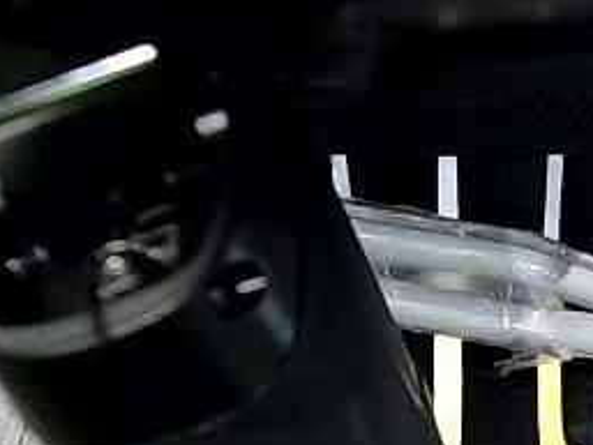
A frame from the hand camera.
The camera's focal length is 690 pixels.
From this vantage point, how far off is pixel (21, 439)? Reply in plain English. Along the camera's viewing axis, pixel (21, 439) is 0.690 m out.
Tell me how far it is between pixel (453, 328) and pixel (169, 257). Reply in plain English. The real-world distance between pixel (453, 328) and pixel (169, 257) is approximately 0.051 m.
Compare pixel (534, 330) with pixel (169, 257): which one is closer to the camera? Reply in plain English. Looking at pixel (534, 330) and pixel (169, 257), the camera sits closer to pixel (169, 257).
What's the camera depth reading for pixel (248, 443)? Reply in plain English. Looking through the camera, pixel (248, 443) is about 0.059 m away.
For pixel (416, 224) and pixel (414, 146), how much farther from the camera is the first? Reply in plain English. The range offset of pixel (416, 224) beyond pixel (414, 146) is 0.032 m.
